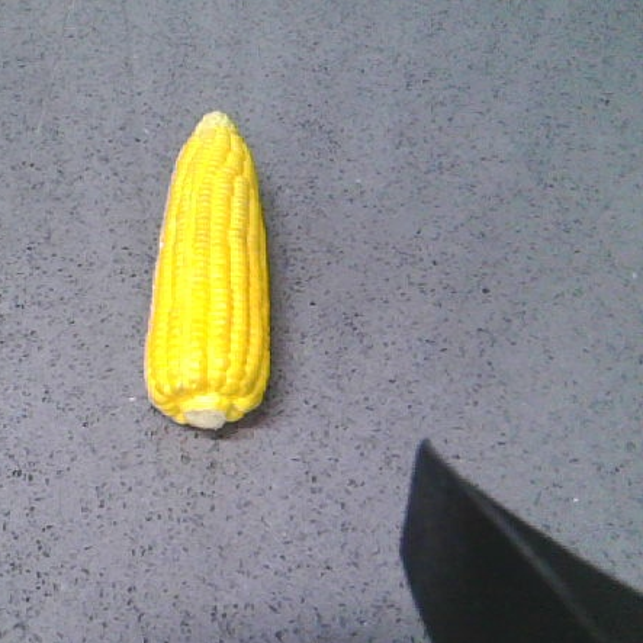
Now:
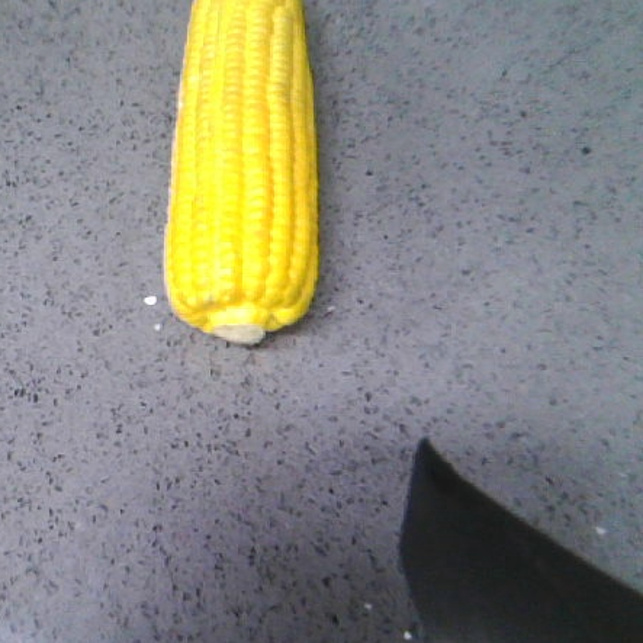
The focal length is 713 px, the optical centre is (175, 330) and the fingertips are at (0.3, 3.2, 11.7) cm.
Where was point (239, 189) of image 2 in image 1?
[206, 303]
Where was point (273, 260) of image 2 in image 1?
[232, 357]
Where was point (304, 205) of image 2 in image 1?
[257, 318]
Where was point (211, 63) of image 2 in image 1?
[185, 214]
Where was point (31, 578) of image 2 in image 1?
[18, 632]
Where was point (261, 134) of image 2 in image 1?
[224, 264]
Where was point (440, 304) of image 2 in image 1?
[372, 405]
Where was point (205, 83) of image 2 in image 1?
[180, 228]
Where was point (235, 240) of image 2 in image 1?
[202, 340]
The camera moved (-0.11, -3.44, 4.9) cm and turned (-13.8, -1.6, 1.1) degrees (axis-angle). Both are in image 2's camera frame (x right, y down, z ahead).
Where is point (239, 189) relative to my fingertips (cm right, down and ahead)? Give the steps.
Match in image 1: (206, 303)
Lens distortion: small
With the camera's turn undone = (206, 303) rotated by (13.8, 1.6, -1.1) degrees = (225, 125)
Parallax in y = 125 − 189 = -64 px
Pixels from centre = 125 − 330 = -205 px
Depth = (focal length × move down − pixels from centre × move ahead) / parallax = (713 × (-3.44) − (-205) × 4.9) / (-64) = (-2452.72 − (-1004.5)) / (-64) = -1448.22 / (-64) = 22.6 cm
Right of the camera = (x − centre x) × depth / focal length = (239 − 175) × 22.6 / 713 = 2.0 cm
Down from the camera = (y − centre y) × depth / focal length = (189 − 330) × 22.6 / 713 = -4.5 cm
Offset = (right, down, depth) − fingertips = (2.0, -4.5, 22.6) − (0.3, 3.2, 11.7) = (1.7, -7.7, 10.9) cm
Is that point where the fingertips would close? no
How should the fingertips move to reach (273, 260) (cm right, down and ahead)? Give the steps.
Match in image 1: (232, 357)
Lens distortion: small
With the camera's turn undone = (232, 357) rotated by (13.8, 1.6, -1.1) degrees = (252, 182)
Parallax in y = 182 − 260 = -78 px
Pixels from centre = 182 − 330 = -148 px
Depth = (focal length × move down − pixels from centre × move ahead) / parallax = (713 × (-3.44) − (-148) × 4.9) / (-78) = (-2452.72 − (-725.2)) / (-78) = -1727.52 / (-78) = 22.1 cm
Right of the camera = (x − centre x) × depth / focal length = (273 − 175) × 22.1 / 713 = 3.0 cm
Down from the camera = (y − centre y) × depth / focal length = (260 − 330) × 22.1 / 713 = -2.2 cm
Offset = (right, down, depth) − fingertips = (3.0, -2.2, 22.1) − (0.3, 3.2, 11.7) = (2.7, -5.4, 10.4) cm
Is that point where the fingertips would close? no
